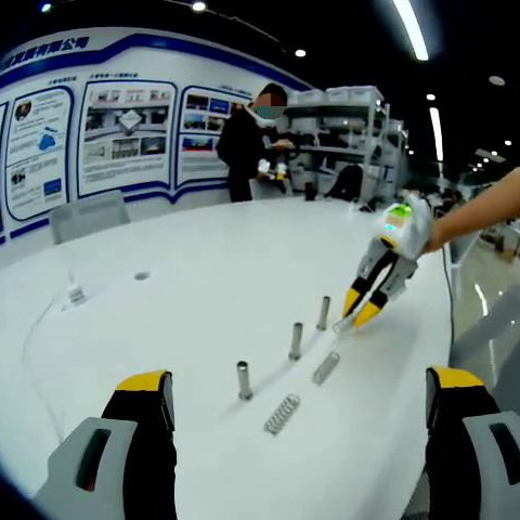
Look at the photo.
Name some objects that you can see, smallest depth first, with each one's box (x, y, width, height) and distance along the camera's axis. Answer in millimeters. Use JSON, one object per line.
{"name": "metal cylindrical rod", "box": [237, 361, 15, 40], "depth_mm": 221}
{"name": "metal cylindrical rod", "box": [289, 323, 13, 38], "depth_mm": 290}
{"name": "gray mesh chair", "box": [249, 179, 43, 21], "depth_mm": 1513}
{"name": "white storage bin", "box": [348, 86, 36, 18], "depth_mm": 1859}
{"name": "white storage bin", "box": [326, 87, 23, 16], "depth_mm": 2029}
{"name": "white storage bin", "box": [297, 90, 28, 14], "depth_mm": 2249}
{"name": "black backpack", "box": [326, 165, 37, 37], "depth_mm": 2274}
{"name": "white storage bin", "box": [388, 119, 15, 13], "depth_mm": 2625}

